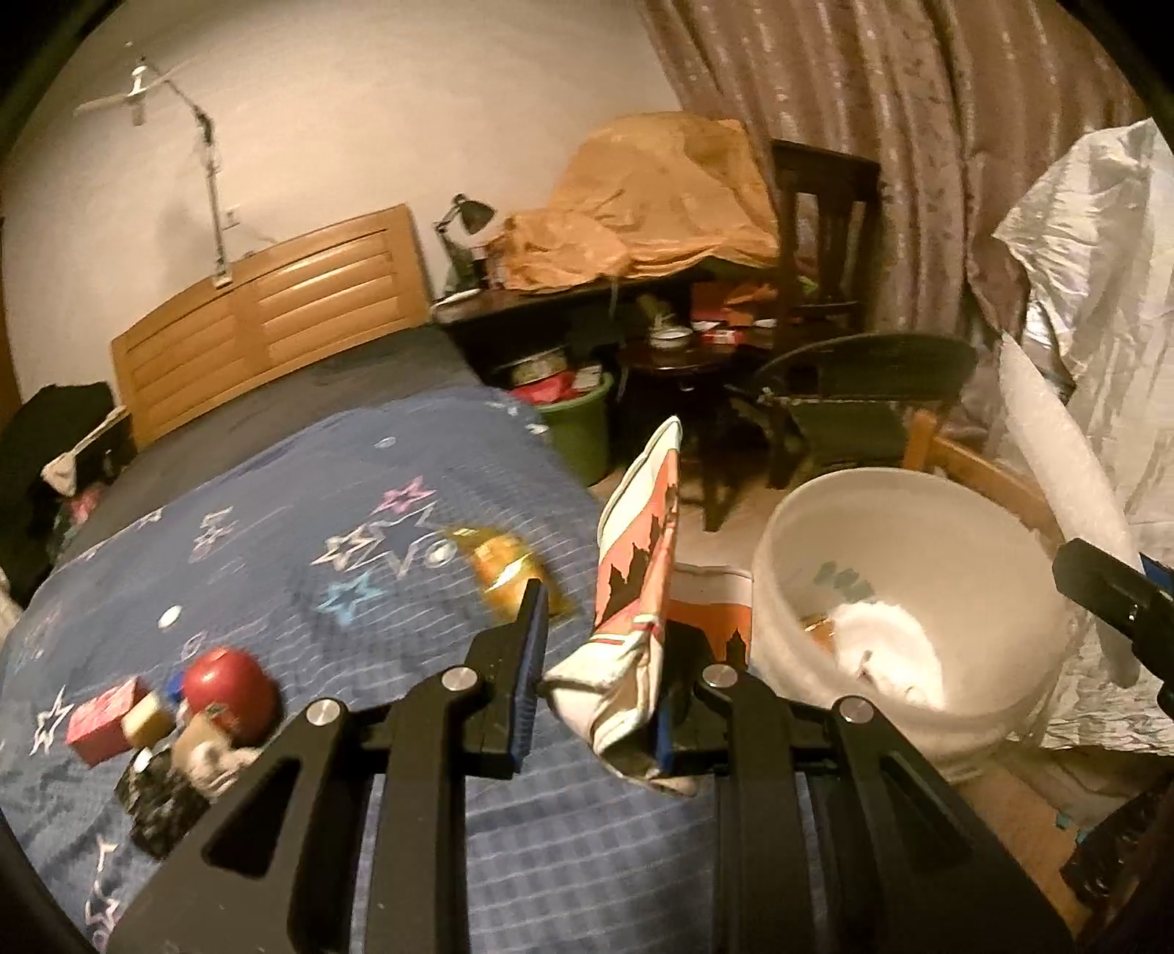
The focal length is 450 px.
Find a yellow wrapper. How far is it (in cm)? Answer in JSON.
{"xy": [507, 565], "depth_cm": 30.2}
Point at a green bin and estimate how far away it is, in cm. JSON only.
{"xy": [579, 425], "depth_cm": 131.0}
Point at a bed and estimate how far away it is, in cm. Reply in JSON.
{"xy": [293, 514], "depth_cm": 51.2}
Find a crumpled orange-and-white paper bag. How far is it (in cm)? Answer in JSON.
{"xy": [634, 587], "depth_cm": 9.3}
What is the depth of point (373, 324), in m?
1.57
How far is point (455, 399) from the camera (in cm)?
77.4
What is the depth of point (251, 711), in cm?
22.0
